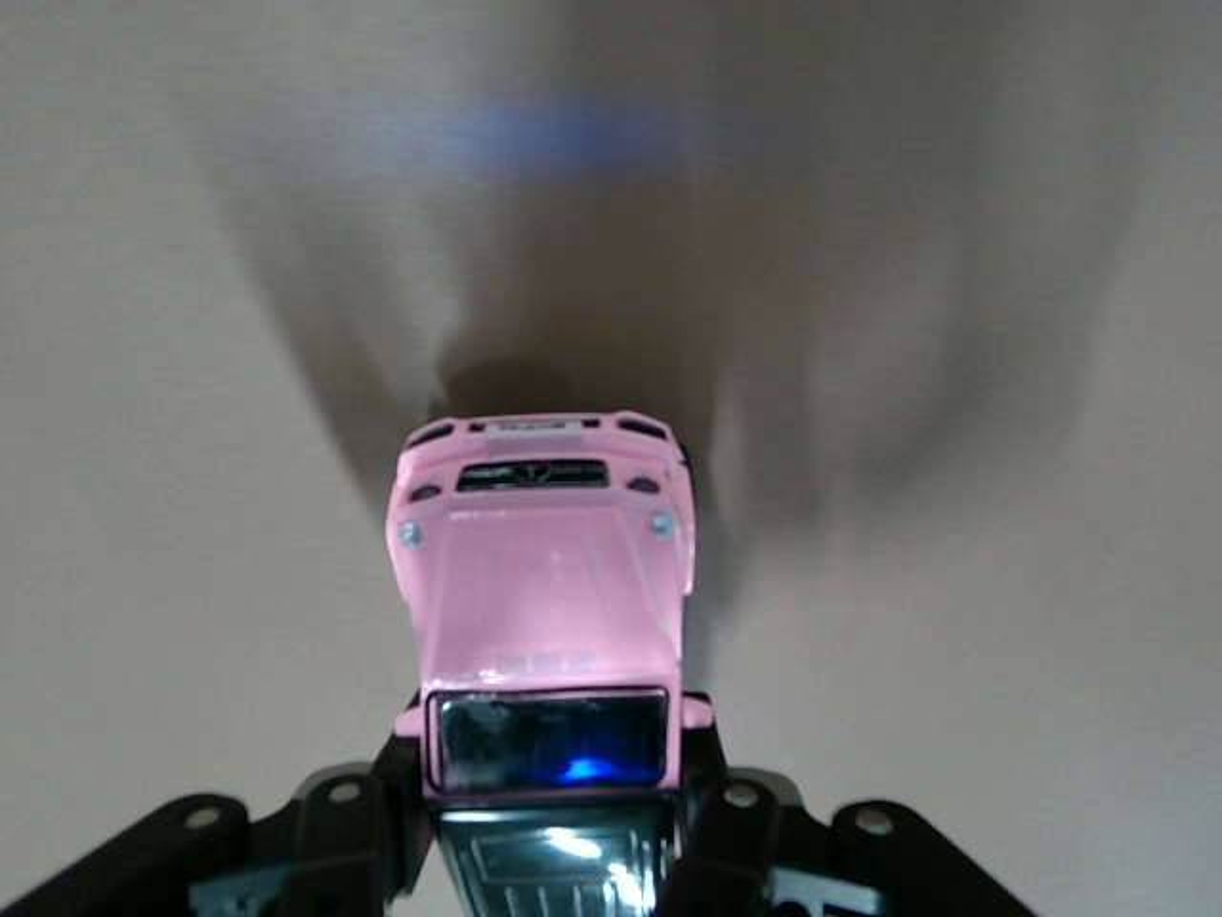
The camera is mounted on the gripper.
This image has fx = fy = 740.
[request] Give your best guess for how wide the pink jeep toy is. Answer in mm.
[reply] 45 millimetres
[request] What would a ruler say the pink jeep toy is, lengthwise? Answer in mm.
[reply] 65 millimetres
[request] Estimate depth: the pink jeep toy. Answer in mm.
[reply] 118 millimetres
